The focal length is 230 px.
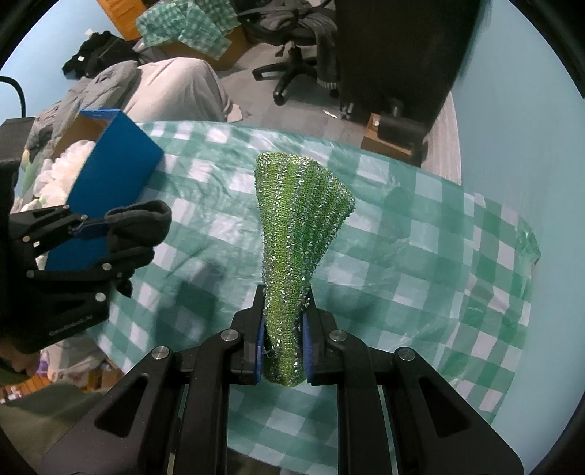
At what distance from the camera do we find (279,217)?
3.86 inches

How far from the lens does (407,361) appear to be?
0.06 m

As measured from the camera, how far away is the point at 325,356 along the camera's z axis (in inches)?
2.71

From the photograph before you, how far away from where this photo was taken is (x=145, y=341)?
9.11 inches

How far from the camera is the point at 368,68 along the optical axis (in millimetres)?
686

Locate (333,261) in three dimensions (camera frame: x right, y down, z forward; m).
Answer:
(0.050, 0.024, 0.220)

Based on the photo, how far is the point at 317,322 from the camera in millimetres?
84

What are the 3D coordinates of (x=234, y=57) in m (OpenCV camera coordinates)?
(-0.396, -1.458, 1.369)

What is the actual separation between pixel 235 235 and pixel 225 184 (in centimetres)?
6.8

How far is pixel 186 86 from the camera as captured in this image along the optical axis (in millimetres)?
862

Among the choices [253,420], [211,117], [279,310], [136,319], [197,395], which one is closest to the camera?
[197,395]

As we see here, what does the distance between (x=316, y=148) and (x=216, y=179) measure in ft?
0.42

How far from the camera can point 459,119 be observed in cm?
51.2

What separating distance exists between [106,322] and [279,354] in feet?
1.07

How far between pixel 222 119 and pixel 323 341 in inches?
54.72

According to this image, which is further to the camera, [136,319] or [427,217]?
[136,319]

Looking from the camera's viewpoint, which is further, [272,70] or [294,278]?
[272,70]
